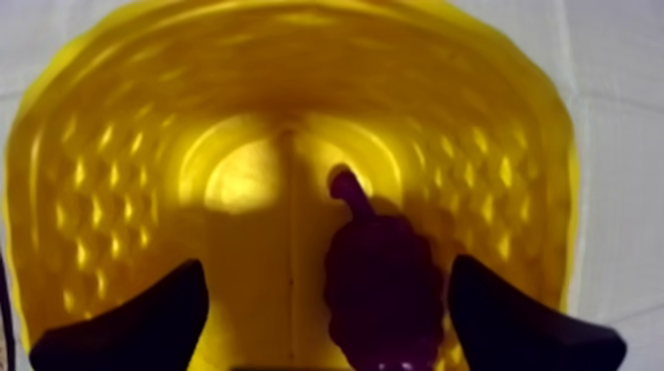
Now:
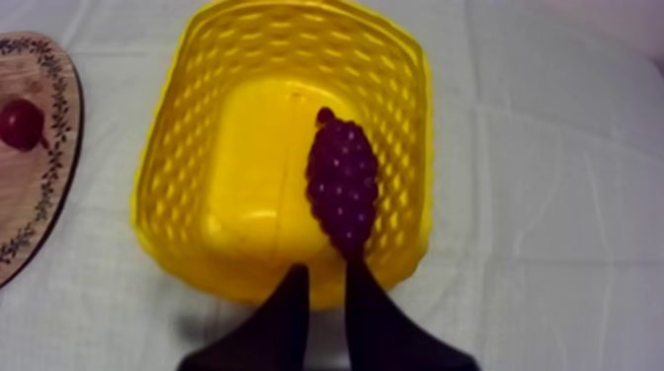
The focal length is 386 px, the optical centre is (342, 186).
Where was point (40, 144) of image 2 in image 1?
out of view
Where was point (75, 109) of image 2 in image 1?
out of view
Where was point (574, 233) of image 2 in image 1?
out of view
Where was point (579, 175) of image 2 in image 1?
out of view
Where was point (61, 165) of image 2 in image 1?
out of view
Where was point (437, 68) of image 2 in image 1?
[523, 39]
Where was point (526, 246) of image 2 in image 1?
[616, 305]
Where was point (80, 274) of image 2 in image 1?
out of view
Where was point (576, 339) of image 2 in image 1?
out of view
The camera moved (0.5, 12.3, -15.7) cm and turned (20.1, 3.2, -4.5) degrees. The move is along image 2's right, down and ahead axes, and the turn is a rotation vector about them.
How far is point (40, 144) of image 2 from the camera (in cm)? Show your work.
In image 1: out of view, so can't triangulate
Estimated depth: about 28.4 cm
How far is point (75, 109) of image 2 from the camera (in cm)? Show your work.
In image 1: out of view, so can't triangulate
Estimated depth: about 29.6 cm
